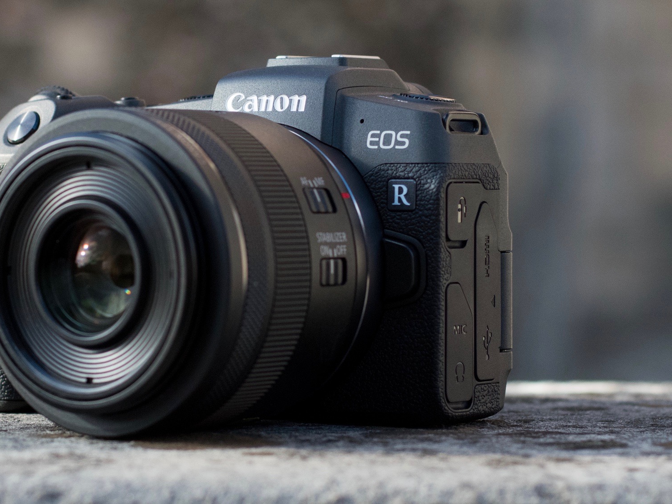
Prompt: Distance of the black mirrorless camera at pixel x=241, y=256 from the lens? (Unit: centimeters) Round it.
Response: 38 cm.

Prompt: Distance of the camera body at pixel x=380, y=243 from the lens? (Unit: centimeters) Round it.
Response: 44 cm.

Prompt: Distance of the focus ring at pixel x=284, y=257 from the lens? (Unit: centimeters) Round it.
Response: 40 cm.

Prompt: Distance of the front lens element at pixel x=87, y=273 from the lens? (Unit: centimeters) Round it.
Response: 41 cm.

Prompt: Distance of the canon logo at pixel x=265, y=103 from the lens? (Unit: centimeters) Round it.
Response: 46 cm.

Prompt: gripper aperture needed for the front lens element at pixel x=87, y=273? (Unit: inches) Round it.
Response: 1 in.

